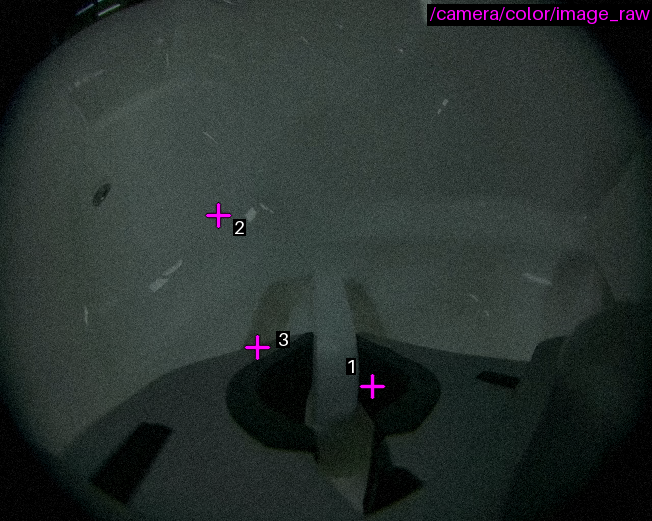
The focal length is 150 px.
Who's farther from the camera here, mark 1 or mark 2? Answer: Mark 2
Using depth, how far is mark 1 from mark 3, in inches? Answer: About 2.1 inches
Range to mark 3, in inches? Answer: About 2.4 inches
